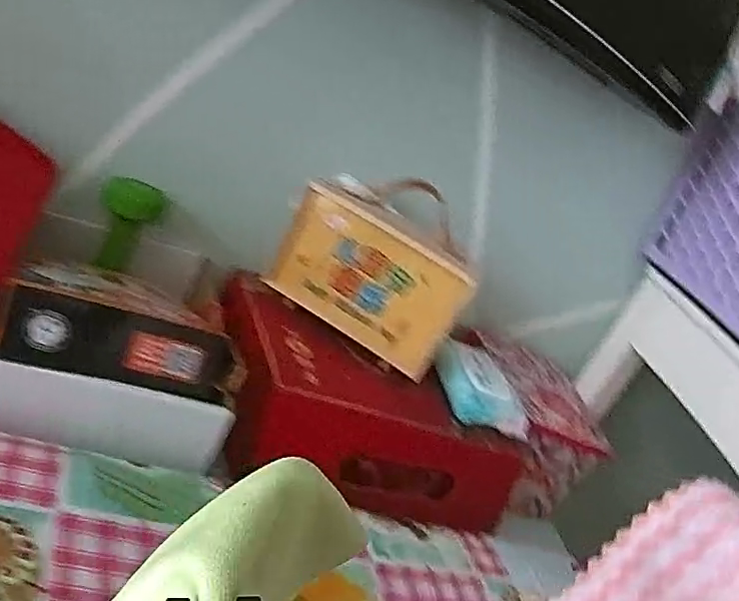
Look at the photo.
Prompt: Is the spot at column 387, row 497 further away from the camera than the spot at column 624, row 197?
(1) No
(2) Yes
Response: 1

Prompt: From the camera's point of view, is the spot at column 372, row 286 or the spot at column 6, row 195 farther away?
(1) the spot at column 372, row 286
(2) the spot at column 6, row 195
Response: 1

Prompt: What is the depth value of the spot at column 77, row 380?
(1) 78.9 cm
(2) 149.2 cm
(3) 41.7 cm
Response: 3

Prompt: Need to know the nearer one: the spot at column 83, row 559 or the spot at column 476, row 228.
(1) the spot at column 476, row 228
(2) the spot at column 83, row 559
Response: 2

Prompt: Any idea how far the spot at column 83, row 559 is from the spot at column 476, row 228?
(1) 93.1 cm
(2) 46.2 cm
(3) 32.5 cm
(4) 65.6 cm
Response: 4

